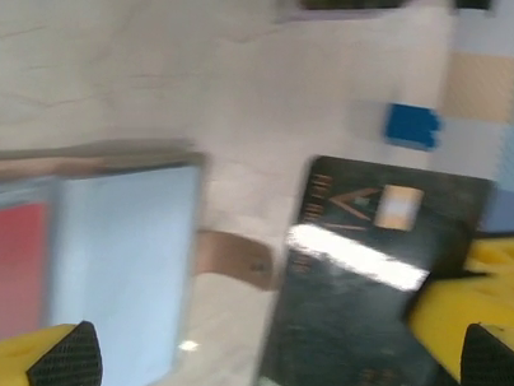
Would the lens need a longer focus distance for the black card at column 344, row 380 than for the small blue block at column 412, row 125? No
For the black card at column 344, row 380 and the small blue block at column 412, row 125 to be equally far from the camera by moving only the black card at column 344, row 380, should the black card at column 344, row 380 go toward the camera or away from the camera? Away from the camera
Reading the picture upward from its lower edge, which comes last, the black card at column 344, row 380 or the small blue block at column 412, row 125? The small blue block
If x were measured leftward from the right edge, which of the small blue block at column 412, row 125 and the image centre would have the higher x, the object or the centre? The centre
